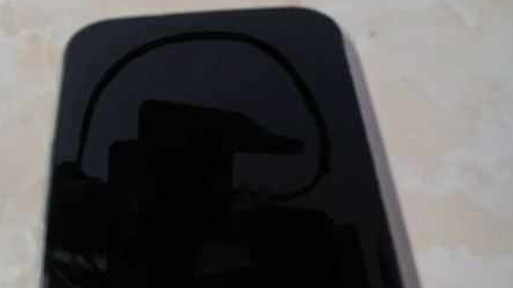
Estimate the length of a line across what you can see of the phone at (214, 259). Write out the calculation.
Real size ≈ 7.7 cm
Edges: (44, 260), (409, 258)
Size in the image = √((409 - 44)² + (260 - 258)²) = 365 px
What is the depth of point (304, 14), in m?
0.15
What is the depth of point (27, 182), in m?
0.14
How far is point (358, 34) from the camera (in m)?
0.15
